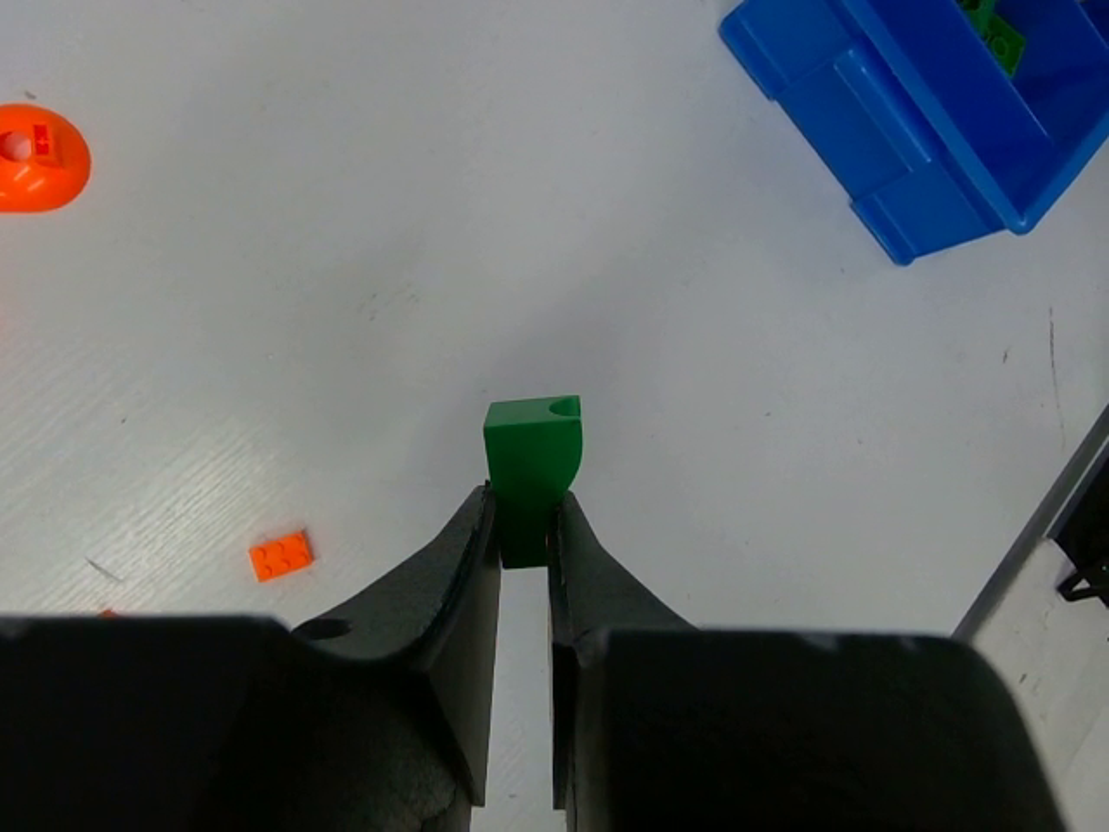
(1) Tallying items from right to left across the image, does the round orange plastic lego seen at (44, 151) get tallied before the small green lego seen at (532, 437)?
Solution: no
(2) Suppose you skip the round orange plastic lego seen at (44, 151) except when it is farther from the camera than the small green lego seen at (532, 437). Do you skip the round orange plastic lego seen at (44, 151)?
Solution: no
(3) If the round orange plastic lego seen at (44, 151) slides right in the image, does the sideways gap between it and the small green lego seen at (532, 437) get smaller?
Solution: yes
